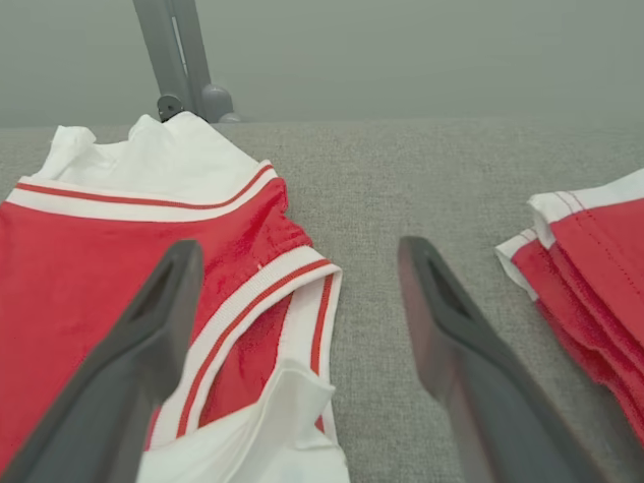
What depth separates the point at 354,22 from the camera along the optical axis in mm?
553

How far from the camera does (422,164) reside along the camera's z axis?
0.982 ft

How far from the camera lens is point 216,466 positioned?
0.521 feet

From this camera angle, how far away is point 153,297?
9.1 centimetres

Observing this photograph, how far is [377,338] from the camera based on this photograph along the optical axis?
0.217m

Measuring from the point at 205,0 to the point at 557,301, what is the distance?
0.489 meters

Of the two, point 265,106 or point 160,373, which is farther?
point 265,106

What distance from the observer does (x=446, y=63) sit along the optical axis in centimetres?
58.9

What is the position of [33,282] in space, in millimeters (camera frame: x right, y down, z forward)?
(-132, 19, 218)

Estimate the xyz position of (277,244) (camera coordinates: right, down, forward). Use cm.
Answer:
(-2.0, 0.2, 22.5)

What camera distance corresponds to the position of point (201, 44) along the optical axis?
57.0cm

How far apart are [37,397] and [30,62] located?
0.550m

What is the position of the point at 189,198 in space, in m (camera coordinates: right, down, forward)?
(-0.072, -0.023, 0.265)

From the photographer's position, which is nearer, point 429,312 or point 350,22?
point 429,312

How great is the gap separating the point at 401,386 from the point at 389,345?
0.018 metres

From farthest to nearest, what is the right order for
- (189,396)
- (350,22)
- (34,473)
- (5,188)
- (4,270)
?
(350,22) → (5,188) → (4,270) → (189,396) → (34,473)

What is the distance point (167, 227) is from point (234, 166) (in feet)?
0.186

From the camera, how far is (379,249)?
25.0 centimetres

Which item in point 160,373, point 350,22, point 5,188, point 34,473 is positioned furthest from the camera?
point 350,22

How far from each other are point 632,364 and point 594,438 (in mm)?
33

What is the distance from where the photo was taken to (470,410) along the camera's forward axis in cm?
7.7

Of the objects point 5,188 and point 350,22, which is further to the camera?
point 350,22

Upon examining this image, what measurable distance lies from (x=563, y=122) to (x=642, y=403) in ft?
0.696
